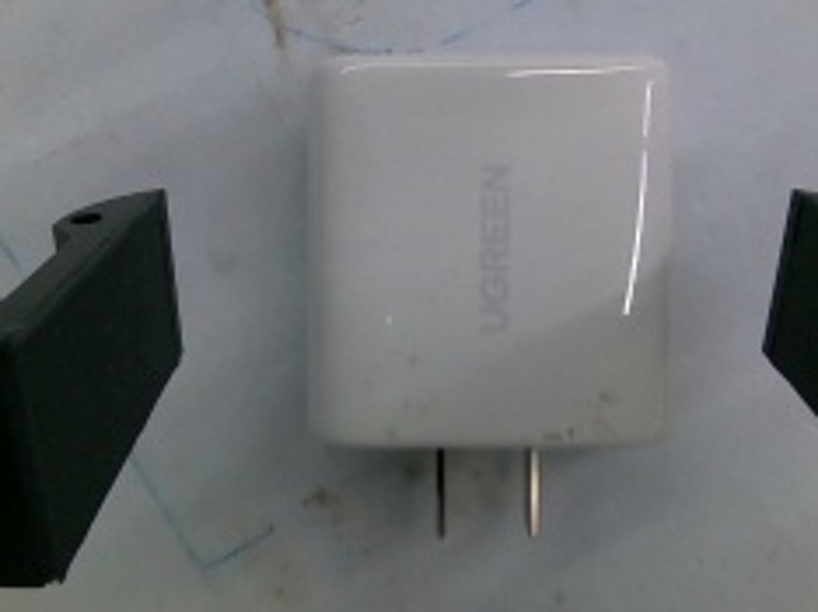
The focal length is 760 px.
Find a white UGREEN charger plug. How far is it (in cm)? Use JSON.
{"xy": [491, 169], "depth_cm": 9.3}
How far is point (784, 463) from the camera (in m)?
0.117
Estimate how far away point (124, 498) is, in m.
0.119
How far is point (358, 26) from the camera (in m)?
0.121
